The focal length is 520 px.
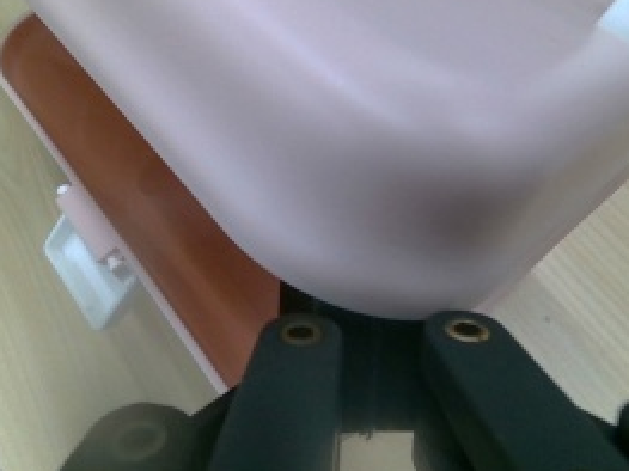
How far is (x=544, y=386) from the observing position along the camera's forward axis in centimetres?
6.2

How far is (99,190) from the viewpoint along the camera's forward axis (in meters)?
0.188

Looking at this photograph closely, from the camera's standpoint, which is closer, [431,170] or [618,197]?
[431,170]

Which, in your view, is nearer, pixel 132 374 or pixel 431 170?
pixel 431 170

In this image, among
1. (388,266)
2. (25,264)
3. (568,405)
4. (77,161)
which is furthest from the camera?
(25,264)

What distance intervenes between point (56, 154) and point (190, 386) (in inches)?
5.80

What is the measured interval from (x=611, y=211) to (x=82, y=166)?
26.6cm

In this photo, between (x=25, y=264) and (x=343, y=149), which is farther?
(x=25, y=264)

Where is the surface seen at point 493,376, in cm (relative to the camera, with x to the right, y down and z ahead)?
(2.2, 1.7, 6.4)

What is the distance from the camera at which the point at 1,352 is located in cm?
30.3

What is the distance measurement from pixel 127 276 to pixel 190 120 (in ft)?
0.350

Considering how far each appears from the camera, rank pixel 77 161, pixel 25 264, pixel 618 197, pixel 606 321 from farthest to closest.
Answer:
1. pixel 25 264
2. pixel 618 197
3. pixel 606 321
4. pixel 77 161

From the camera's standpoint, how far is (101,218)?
7.04 inches

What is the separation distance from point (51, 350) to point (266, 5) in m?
0.282

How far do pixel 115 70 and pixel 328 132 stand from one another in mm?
72

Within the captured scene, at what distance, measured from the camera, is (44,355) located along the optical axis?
0.980ft

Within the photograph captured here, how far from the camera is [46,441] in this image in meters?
0.281

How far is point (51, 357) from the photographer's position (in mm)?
298

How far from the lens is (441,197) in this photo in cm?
7.2

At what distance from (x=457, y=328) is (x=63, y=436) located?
0.900 ft

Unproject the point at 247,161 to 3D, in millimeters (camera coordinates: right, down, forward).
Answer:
(-11, -12, 87)

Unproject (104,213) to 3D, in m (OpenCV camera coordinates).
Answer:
(-0.074, -0.008, 0.181)

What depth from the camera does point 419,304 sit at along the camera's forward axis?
0.084 metres
